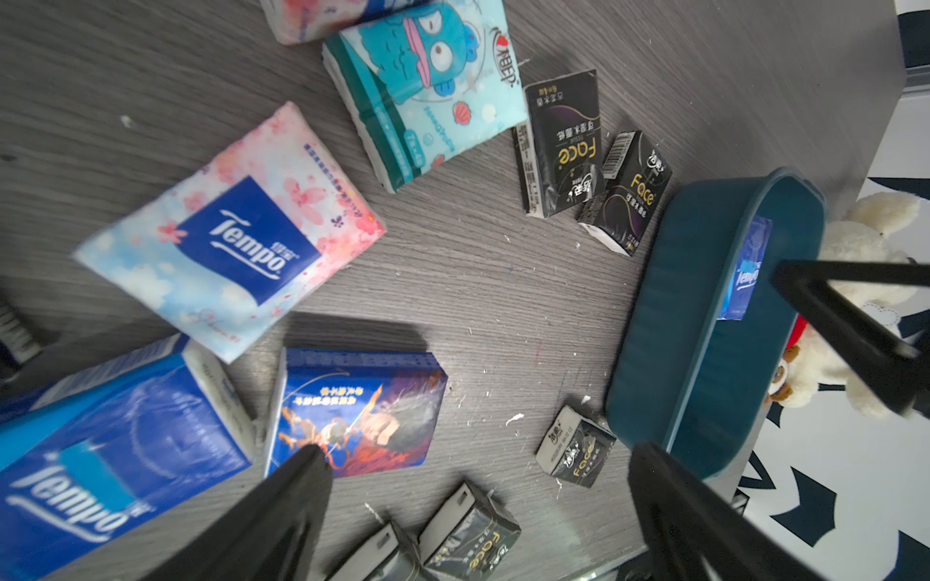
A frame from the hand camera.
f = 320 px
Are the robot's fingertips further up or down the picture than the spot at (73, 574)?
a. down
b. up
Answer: b
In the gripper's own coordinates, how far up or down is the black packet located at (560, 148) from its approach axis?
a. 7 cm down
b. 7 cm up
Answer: b
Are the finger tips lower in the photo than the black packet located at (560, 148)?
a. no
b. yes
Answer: b
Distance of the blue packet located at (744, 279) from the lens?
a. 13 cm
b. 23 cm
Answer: b
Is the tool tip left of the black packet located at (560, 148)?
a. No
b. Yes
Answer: b
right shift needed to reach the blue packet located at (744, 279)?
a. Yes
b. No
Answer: a
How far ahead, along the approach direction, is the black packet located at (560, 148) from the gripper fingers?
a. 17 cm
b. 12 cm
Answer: b
